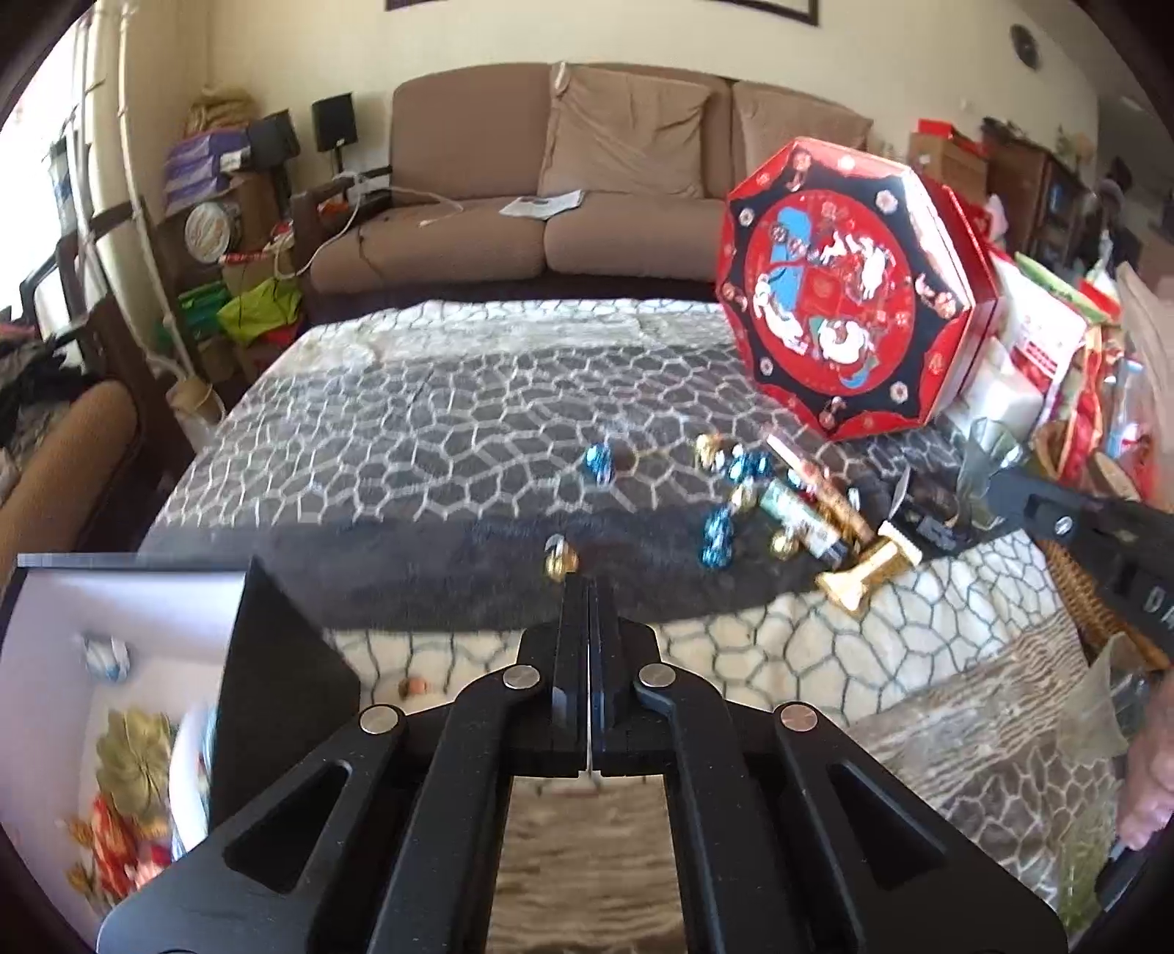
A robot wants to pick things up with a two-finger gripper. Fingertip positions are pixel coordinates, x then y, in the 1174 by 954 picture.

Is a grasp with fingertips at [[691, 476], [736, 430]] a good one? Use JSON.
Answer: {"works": false, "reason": "slips"}

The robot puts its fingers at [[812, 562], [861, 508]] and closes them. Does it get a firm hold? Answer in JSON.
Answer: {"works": true}

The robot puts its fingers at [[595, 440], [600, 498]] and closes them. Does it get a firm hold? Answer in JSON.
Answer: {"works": true}

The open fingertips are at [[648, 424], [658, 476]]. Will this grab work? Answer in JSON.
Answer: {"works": false, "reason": "misses"}

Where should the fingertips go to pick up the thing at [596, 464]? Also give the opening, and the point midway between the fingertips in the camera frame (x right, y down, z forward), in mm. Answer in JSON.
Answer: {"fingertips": [[573, 466], [624, 467]], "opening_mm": 38, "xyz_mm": [11, -4, 344]}

